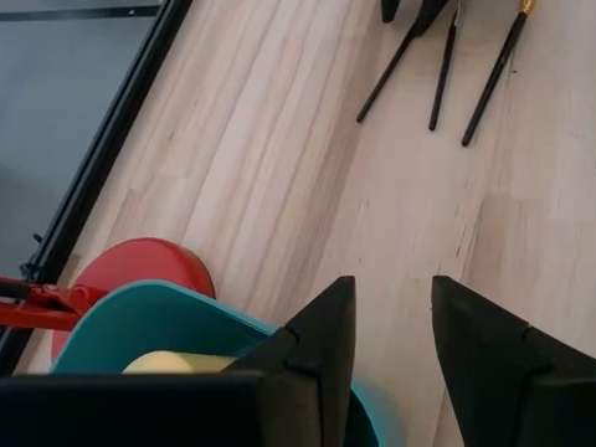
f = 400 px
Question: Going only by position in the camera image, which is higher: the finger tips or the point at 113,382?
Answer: In the camera image, the finger tips appear higher than the point at 113,382.

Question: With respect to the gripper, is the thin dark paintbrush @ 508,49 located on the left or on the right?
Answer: From what I can see, right.

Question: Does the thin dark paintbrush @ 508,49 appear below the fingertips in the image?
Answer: No.

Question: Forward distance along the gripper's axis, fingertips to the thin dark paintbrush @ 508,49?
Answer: About 26.4 centimetres along the axis.

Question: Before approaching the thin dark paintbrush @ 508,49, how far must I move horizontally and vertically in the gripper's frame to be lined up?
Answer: Move the gripper 11.3 centimetres to the right and 8.1 centimetres up.

